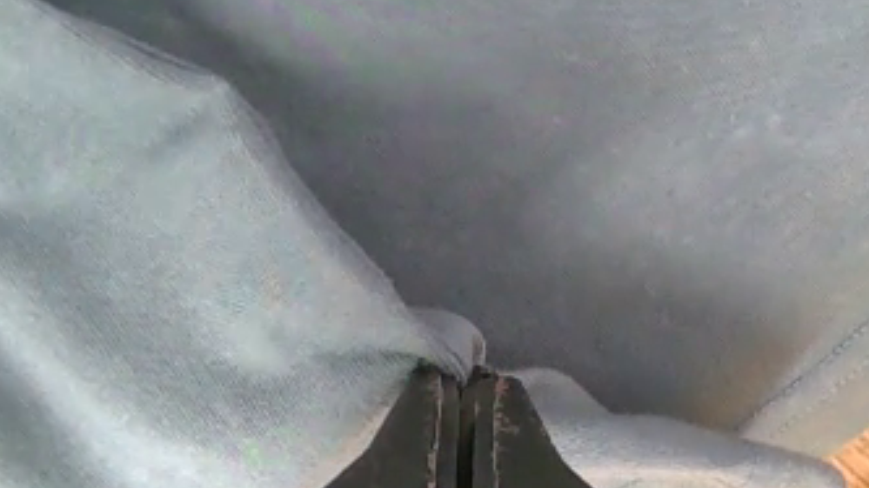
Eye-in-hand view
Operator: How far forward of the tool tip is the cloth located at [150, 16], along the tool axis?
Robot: about 0.048 m
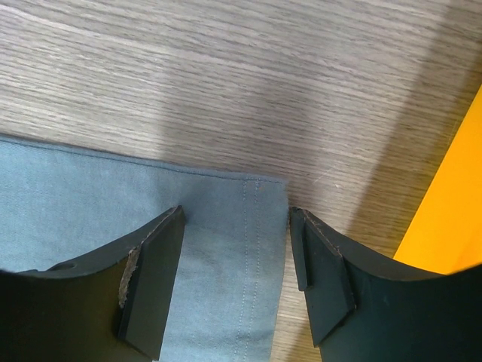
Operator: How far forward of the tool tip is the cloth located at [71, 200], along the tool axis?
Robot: about 0.007 m
